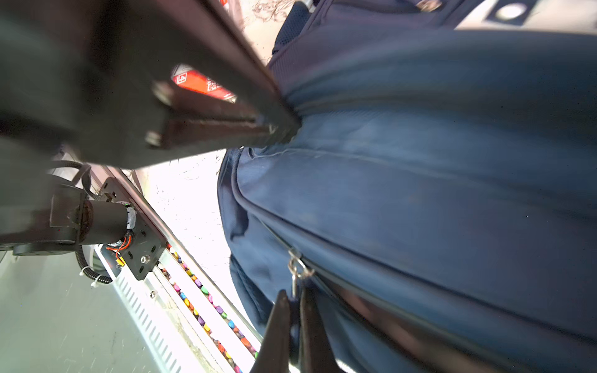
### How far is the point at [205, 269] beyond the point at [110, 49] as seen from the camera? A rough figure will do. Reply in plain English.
The depth of the point at [205, 269] minus the depth of the point at [110, 49] comes out to 0.24 m.

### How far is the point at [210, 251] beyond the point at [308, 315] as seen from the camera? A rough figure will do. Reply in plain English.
The depth of the point at [210, 251] minus the depth of the point at [308, 315] comes out to 0.22 m.

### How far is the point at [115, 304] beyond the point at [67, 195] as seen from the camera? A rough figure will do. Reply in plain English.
The depth of the point at [115, 304] minus the depth of the point at [67, 195] comes out to 0.07 m.

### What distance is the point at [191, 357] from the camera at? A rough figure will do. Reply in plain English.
The picture puts the point at [191, 357] at a depth of 0.28 m.

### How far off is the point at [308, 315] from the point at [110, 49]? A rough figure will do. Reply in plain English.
The actual distance between the point at [110, 49] and the point at [308, 315] is close to 0.10 m.

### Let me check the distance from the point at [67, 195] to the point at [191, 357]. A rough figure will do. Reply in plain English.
As the crow flies, the point at [67, 195] to the point at [191, 357] is 0.25 m.

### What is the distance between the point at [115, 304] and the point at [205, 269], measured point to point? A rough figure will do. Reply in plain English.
Measured point to point, the point at [115, 304] and the point at [205, 269] are 0.18 m apart.

